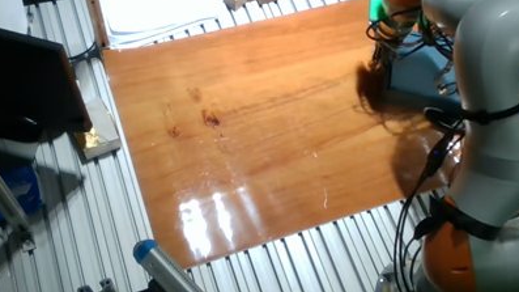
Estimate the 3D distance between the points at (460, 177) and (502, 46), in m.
0.235
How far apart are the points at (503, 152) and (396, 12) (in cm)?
50.4
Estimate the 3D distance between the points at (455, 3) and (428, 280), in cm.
47.0
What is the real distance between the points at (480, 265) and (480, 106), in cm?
25.6
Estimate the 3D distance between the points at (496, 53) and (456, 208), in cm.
26.3
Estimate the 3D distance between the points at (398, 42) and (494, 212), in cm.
60.3
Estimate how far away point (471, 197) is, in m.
0.947
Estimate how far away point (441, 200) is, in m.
1.006
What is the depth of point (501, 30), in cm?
84.4
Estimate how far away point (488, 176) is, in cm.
92.8
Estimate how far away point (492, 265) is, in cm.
94.9
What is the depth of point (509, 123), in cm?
88.9
